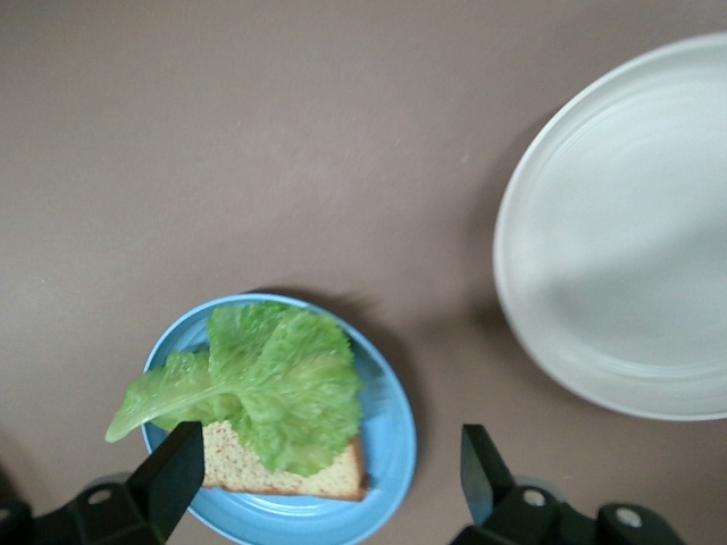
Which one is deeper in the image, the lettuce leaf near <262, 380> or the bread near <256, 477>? the bread
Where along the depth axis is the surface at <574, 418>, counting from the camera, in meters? 0.284 meters
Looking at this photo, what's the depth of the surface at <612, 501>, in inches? 11.7 inches
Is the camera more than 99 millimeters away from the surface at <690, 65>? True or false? true
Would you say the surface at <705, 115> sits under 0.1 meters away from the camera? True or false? false
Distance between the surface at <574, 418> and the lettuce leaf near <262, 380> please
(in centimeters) 20.2 centimeters
